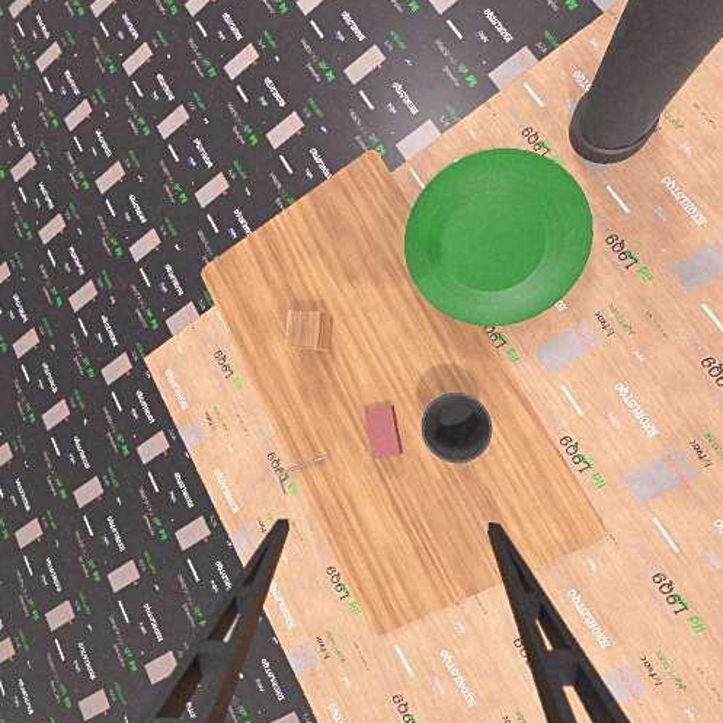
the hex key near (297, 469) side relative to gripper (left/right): left
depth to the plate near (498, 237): 46 centimetres
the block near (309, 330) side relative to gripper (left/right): left
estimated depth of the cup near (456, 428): 46 centimetres
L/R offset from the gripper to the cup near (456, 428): 8 centimetres to the right
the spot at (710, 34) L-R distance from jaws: 23 centimetres to the right
